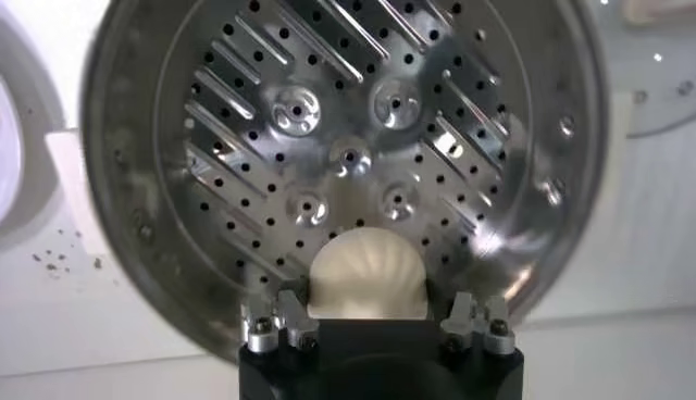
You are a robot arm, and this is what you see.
What's the range from the camera to the surface at 681,132? Tell me briefly. Around 0.445m.
Need to know if the surface at 101,229 is further from the camera than the surface at 548,340. no
What is the direct line distance between the surface at 548,340 and the surface at 486,17? Answer in a sentence. They're about 0.446m apart.
Ranking the surface at 525,380 and the surface at 222,170 by distance from the camera, which comes out farther? Answer in a sentence. It's the surface at 525,380.
Depth of the surface at 204,224 from the viewer? Tell me briefly. About 0.282m from the camera.
What's the camera depth reading for the surface at 486,17? Tell me briefly. Depth: 0.245m.
